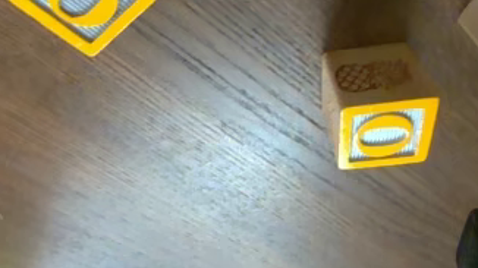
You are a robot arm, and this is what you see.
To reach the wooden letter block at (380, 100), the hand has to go right.
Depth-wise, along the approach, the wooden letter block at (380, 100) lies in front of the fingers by 2.3 in.
